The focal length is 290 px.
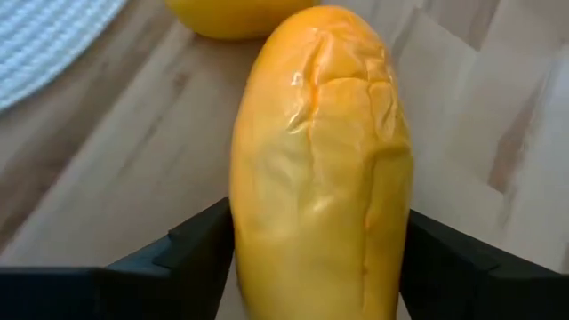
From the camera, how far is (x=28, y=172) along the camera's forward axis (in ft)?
0.321

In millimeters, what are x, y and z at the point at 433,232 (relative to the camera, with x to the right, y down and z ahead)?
(40, 19, 77)

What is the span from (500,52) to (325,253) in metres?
0.159

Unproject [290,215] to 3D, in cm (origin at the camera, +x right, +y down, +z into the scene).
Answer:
(0.1, 1.3, 6.9)

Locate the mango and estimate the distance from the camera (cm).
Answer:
(321, 169), 6.8 cm

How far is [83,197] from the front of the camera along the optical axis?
0.100m

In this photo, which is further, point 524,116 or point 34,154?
point 524,116

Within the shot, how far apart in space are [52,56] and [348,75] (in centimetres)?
10.7

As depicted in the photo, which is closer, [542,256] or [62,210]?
[62,210]

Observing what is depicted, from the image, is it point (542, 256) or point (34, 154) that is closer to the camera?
point (34, 154)

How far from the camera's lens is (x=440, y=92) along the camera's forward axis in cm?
14.1

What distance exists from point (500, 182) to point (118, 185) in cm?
17.0

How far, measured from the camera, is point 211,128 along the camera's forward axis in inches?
4.48

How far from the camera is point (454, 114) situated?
0.141 m

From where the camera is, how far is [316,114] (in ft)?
0.229

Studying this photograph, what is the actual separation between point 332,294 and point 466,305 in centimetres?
2.9

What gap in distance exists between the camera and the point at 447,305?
69 mm

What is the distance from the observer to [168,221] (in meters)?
0.106
